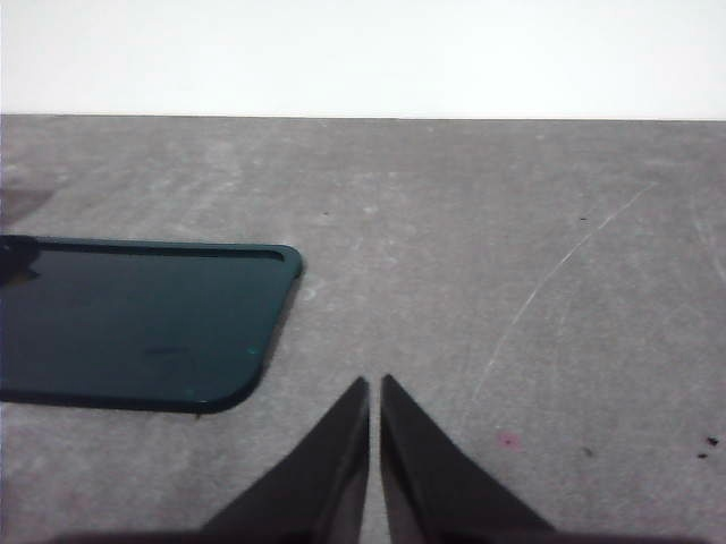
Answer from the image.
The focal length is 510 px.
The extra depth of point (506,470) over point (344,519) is 151 mm.
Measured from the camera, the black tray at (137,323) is 329 mm away.
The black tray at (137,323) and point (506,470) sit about 238 mm from each other.
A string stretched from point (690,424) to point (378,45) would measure 550 mm.
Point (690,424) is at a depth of 257 mm.
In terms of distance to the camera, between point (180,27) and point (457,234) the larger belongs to point (180,27).
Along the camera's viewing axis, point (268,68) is 673 mm out.
